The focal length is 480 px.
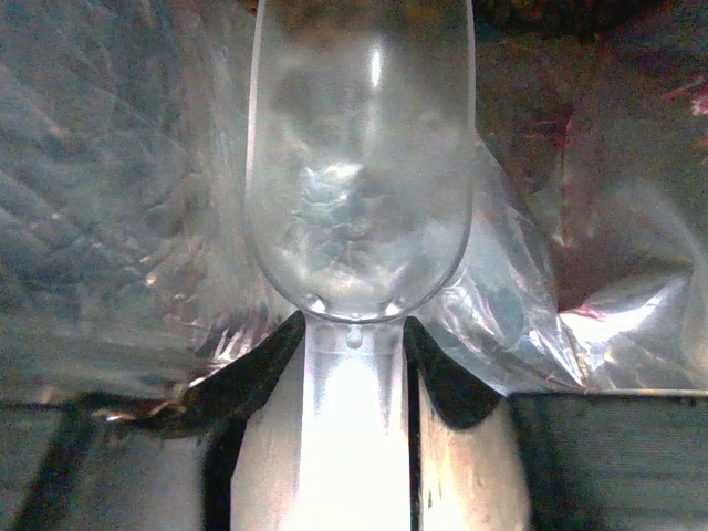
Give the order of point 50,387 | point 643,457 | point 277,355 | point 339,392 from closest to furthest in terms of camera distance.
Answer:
point 643,457 → point 277,355 → point 339,392 → point 50,387

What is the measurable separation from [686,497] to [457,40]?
131 millimetres

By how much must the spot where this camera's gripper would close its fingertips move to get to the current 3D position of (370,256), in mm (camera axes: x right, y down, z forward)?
(4, -20, -19)

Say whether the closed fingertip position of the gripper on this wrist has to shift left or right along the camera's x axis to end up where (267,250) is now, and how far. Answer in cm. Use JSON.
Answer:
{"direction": "left", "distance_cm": 2.4}

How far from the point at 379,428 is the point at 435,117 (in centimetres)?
8.5

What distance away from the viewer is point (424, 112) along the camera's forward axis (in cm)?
13.1

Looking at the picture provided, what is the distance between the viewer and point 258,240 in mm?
128

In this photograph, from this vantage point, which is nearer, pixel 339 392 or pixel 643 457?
pixel 643 457

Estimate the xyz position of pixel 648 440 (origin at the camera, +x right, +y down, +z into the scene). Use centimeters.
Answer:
(2.0, 1.2, 3.2)

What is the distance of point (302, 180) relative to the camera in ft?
0.421

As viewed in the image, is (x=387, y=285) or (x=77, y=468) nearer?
(x=77, y=468)

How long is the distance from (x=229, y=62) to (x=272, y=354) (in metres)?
0.118

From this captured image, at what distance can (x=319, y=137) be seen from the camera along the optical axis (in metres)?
0.129

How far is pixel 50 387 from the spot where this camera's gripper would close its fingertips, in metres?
0.128

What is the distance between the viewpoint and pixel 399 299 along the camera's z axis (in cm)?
13.1

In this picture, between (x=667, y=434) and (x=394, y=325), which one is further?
(x=394, y=325)

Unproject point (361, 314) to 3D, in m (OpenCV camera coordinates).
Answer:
(0.002, 0.013, 0.129)

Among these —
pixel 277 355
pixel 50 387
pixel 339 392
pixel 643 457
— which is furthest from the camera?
pixel 50 387

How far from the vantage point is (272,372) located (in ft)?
0.304

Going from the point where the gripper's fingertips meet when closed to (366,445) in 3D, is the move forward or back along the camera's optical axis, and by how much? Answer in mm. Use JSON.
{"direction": "back", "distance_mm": 29}

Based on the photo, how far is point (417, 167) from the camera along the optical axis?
0.429ft

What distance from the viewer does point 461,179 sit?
0.437 feet

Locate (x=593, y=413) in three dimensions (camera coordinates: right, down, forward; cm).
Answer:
(1.7, 1.1, 3.3)

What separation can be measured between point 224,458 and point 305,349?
0.184ft

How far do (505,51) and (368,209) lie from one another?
5.23 inches

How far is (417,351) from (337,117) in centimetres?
6.6

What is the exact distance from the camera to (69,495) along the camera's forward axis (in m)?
0.032
